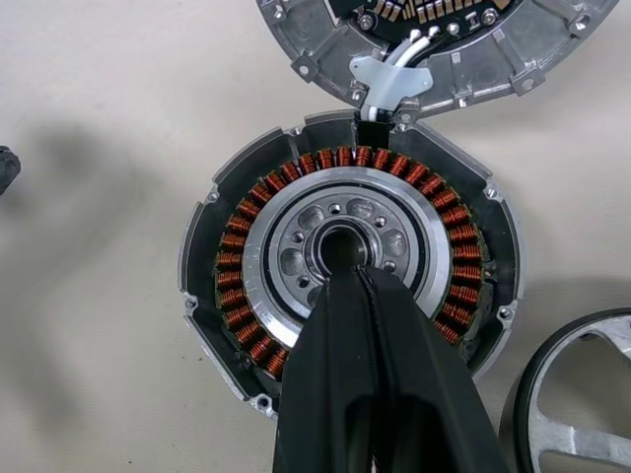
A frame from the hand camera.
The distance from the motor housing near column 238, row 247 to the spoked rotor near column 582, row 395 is 106 mm.
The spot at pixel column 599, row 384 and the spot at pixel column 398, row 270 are 65 mm apart.
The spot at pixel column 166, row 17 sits 209 mm from the camera.
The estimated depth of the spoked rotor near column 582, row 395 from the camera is 107 mm.
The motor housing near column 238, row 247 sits 117 mm from the camera.
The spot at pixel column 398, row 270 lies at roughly 106 mm from the camera.
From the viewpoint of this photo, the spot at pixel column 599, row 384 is 108 mm away.
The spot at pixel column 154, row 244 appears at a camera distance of 153 mm.
